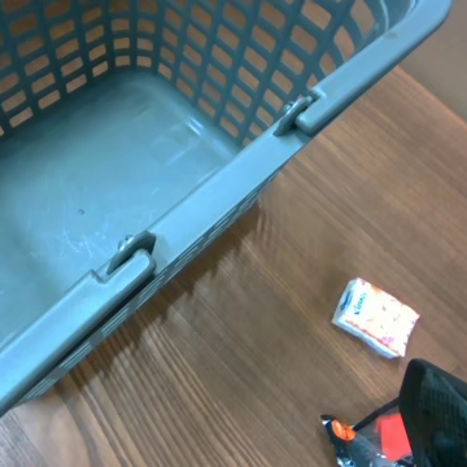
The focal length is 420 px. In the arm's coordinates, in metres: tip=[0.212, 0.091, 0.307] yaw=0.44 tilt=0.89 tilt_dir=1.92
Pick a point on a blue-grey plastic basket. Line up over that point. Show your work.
Blue-grey plastic basket: pixel (30, 144)
Where the gripper would land: (150, 413)
Error right in the image ~ -0.140 m
Error up in the image ~ 0.263 m
Image right, in the arm's axes = (cos(yaw), sin(yaw)) = (cos(0.44), sin(0.44)) = (0.905, 0.426)
Image up, in the arm's axes = (-sin(yaw), cos(yaw)) = (-0.426, 0.905)
Move = error right * image right + error up * image up = -0.140 * (0.905, 0.426) + 0.263 * (-0.426, 0.905) = (-0.239, 0.178) m
Goal = tip + move = (0.212, 0.091) + (-0.239, 0.178) = (-0.027, 0.269) m
Distance to move = sqrt((-0.239)**2 + 0.178**2) = 0.298 m
Lined up before moving (within 0.02 m)? 0.298 >= 0.02, so no
